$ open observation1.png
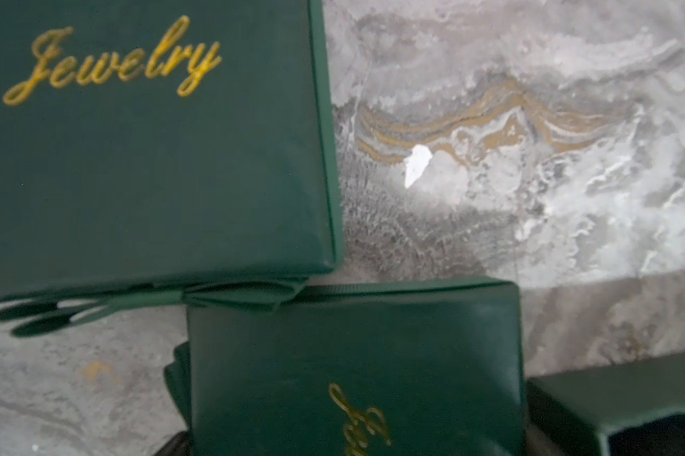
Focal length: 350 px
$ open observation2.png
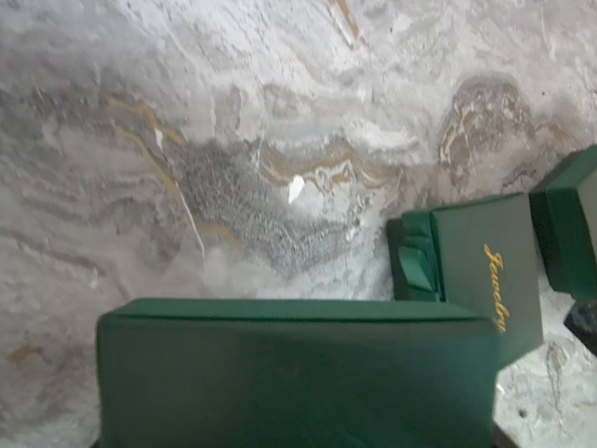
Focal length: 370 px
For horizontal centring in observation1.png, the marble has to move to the left.
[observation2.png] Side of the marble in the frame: left.
